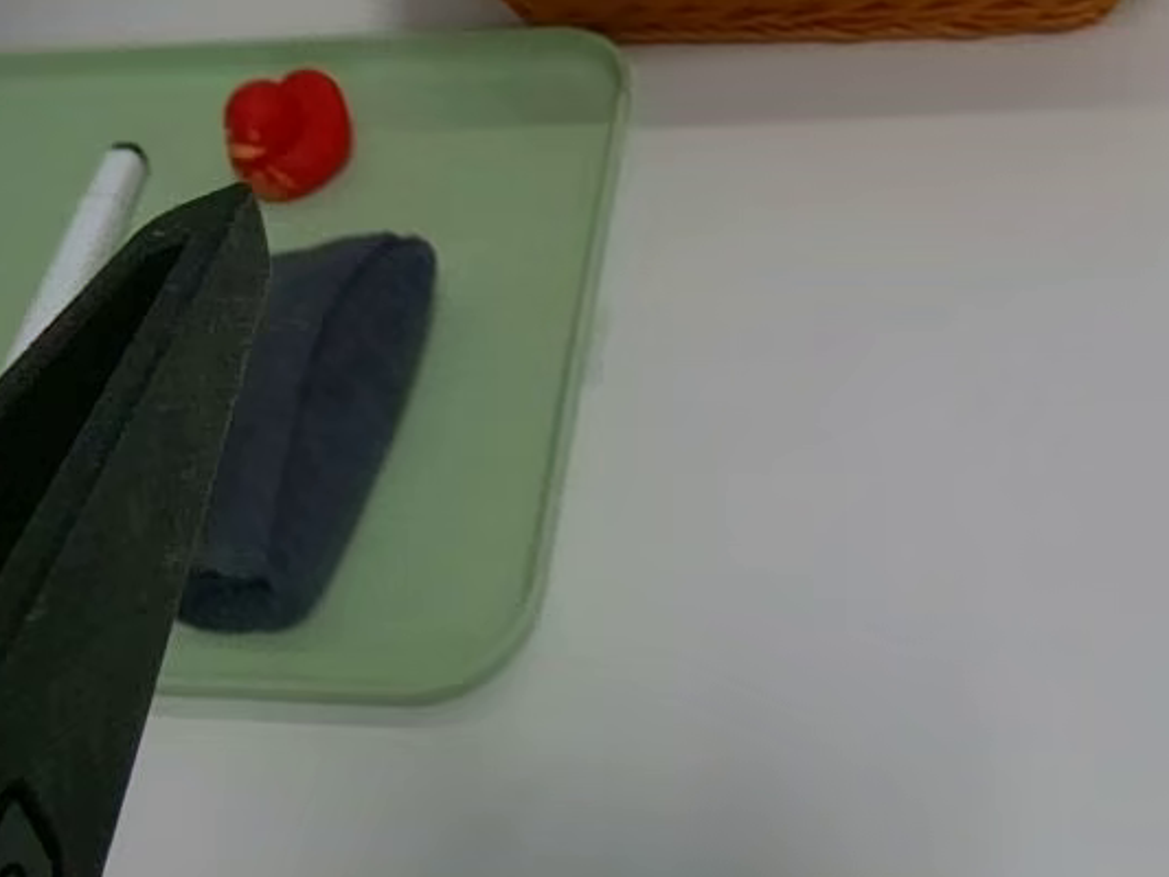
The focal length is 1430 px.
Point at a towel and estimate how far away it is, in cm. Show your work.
Pixel: (347, 294)
Edge pixels: (260, 630), (366, 236)
Size in the image = sqrt((366 - 260)**2 + (630 - 236)**2) = 408 px
Actual size ~ 11.6 cm
Depth = focal length * actual size / size in the image = 1430 * 11.6 / 408 = 40.7 cm
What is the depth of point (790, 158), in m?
0.483
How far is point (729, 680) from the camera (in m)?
0.370
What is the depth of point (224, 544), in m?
0.368
